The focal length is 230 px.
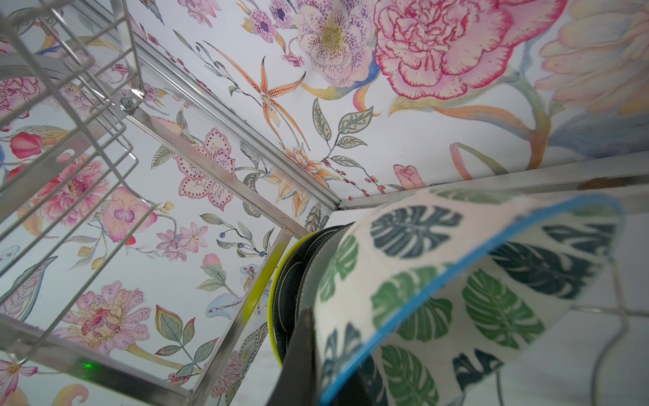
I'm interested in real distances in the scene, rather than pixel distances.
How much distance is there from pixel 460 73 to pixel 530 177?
128 mm

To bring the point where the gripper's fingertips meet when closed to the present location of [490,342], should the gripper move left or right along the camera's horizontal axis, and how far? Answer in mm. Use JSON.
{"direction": "right", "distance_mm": 91}

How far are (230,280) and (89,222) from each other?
0.974ft

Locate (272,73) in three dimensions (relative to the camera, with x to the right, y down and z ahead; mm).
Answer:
(-70, -179, 366)

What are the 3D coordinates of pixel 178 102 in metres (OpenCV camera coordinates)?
(-0.320, -0.197, 0.531)

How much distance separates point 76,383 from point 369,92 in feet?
2.307

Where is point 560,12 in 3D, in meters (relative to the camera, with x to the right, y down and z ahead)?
(0.166, -0.114, 0.153)

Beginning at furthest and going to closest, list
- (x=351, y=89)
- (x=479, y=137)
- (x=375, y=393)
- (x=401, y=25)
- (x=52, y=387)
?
1. (x=52, y=387)
2. (x=351, y=89)
3. (x=479, y=137)
4. (x=401, y=25)
5. (x=375, y=393)

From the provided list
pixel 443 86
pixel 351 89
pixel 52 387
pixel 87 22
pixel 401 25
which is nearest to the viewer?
pixel 401 25

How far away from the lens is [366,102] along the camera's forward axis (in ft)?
1.010

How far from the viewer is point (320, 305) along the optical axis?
7.5 centimetres

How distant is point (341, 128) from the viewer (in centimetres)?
38.0

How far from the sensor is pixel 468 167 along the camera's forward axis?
0.295 meters

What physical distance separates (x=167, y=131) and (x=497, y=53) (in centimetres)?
29.8

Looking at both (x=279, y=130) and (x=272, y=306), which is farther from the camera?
(x=279, y=130)

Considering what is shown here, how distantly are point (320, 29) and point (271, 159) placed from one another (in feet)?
1.143

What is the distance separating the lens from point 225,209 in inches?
21.64

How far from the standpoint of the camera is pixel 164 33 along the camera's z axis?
43.2cm

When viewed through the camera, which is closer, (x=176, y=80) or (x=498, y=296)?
(x=498, y=296)

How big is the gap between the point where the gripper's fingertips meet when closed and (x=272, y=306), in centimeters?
7.7

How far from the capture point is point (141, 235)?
0.481 meters

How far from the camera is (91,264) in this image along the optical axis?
1.466ft

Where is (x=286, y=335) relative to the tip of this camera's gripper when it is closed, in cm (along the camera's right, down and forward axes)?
(-1.8, 3.5, 5.0)

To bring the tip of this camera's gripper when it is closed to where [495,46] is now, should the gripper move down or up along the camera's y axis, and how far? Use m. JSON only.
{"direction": "up", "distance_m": 0.163}

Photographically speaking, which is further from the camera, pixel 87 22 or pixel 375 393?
pixel 87 22

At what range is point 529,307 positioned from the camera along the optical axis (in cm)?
10.8

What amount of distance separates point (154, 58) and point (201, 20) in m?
0.231
